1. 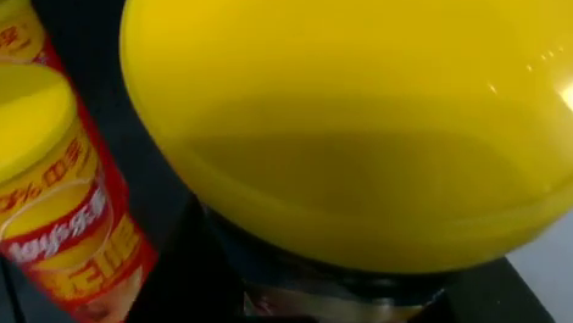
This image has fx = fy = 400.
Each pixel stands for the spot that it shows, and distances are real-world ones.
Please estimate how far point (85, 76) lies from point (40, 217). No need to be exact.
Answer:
~0.30 m.
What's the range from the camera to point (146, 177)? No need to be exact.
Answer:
~0.39 m.
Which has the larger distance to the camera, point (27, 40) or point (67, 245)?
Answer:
Point (27, 40).
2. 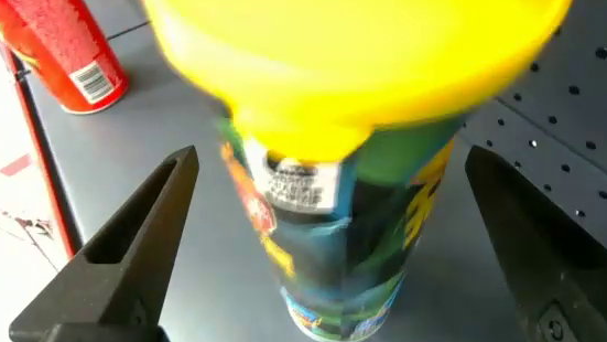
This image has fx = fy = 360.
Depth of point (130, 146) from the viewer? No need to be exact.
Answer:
~0.31 m.
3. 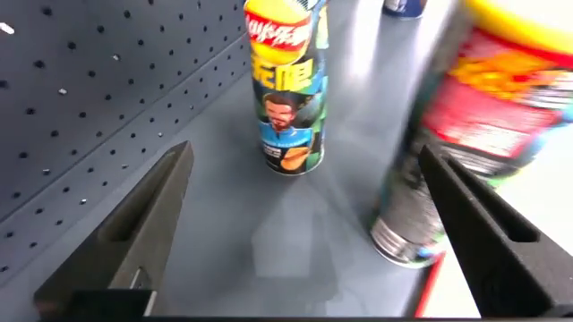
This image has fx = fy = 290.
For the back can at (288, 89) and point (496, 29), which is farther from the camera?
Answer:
The back can at (288, 89).
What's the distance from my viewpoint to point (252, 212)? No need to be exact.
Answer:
~0.27 m.
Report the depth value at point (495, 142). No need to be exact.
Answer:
~0.13 m.
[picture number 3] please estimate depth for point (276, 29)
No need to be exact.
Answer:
~0.17 m.
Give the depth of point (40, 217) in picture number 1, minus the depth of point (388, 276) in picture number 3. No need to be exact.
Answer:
-0.07 m.
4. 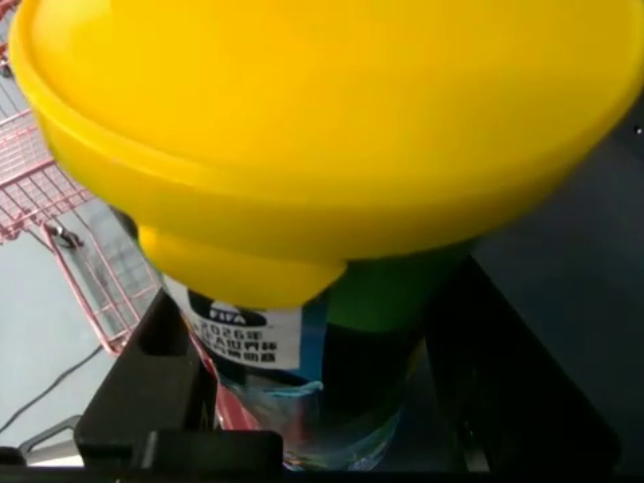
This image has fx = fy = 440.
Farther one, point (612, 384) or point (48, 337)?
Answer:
Point (48, 337).
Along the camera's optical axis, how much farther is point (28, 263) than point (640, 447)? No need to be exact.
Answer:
~1.05 m.
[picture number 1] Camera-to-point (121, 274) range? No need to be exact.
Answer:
~0.21 m.
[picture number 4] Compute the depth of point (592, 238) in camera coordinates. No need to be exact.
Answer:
~0.27 m.
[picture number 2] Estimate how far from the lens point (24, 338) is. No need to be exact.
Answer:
~0.06 m.
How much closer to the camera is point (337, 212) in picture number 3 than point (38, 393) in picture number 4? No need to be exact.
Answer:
0.81 m.
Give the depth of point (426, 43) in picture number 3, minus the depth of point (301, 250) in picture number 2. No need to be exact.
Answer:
0.32 m.
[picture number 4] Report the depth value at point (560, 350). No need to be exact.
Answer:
~0.24 m.
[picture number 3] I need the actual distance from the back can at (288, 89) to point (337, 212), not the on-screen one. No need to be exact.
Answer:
~0.12 m.
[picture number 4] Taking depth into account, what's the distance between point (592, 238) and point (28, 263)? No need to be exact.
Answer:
~1.44 m.
